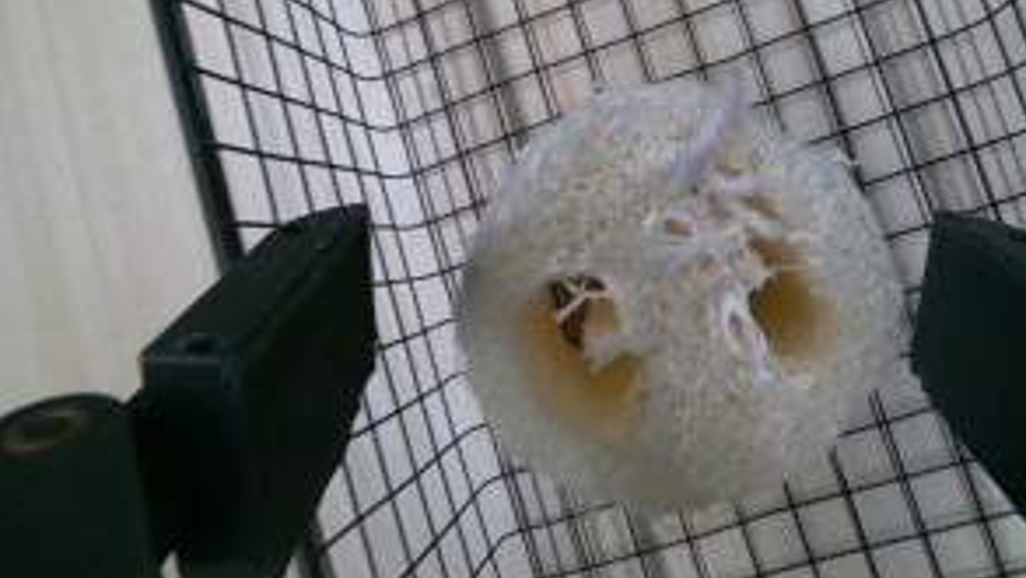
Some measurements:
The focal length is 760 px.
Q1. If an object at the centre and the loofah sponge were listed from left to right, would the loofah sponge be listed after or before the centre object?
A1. After.

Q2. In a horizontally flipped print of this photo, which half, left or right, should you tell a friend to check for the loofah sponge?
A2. Left.

